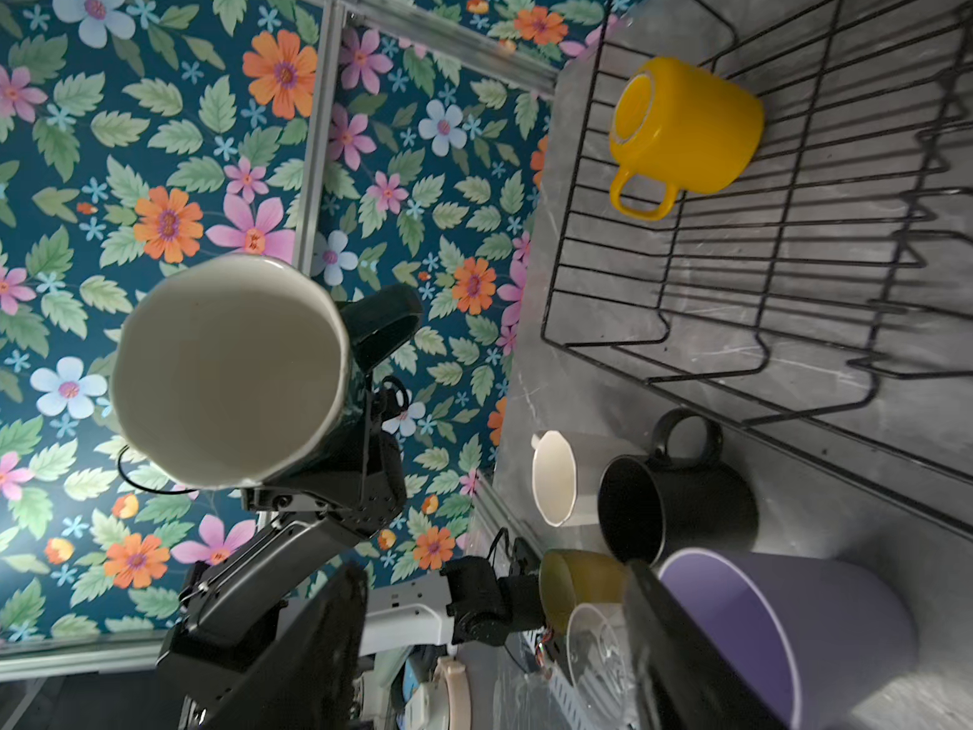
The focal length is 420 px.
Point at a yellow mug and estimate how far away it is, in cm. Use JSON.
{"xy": [686, 127], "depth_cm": 32.2}
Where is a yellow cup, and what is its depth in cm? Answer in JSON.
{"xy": [578, 575], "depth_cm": 42.2}
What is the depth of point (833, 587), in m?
0.231
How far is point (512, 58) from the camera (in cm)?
76.4
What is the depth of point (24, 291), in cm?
60.4
